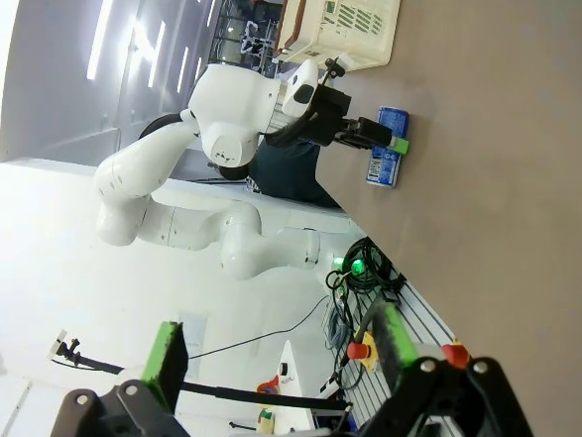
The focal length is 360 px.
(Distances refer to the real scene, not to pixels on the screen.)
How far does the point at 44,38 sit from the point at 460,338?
257.6 cm

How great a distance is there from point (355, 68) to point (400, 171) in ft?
1.400

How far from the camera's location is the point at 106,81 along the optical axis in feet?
9.591

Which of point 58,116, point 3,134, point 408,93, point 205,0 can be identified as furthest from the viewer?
point 205,0

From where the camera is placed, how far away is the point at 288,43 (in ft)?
2.339

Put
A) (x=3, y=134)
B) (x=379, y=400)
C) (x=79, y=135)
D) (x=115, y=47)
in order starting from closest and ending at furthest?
(x=379, y=400)
(x=3, y=134)
(x=79, y=135)
(x=115, y=47)

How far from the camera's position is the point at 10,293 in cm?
177.0

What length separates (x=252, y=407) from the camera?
89.65 inches

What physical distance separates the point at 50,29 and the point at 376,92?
2251 millimetres

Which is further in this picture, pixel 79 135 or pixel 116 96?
pixel 116 96

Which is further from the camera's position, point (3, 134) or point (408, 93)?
point (3, 134)

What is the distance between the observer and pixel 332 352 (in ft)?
3.798

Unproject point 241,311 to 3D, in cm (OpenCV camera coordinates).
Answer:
(-28.5, 53.9, 200.9)

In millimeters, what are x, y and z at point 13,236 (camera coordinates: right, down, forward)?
(-1653, 105, 1676)

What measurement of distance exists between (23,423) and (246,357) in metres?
1.716

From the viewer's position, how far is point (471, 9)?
409 mm

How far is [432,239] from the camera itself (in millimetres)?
473

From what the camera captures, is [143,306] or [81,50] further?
[81,50]

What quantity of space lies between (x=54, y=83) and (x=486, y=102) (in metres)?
2.653

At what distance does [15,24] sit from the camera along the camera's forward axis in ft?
4.358

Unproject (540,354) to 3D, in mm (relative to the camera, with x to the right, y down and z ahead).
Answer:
(232, 125, 257)

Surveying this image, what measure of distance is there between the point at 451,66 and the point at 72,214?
190.3 centimetres

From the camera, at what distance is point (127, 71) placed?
3.337 m
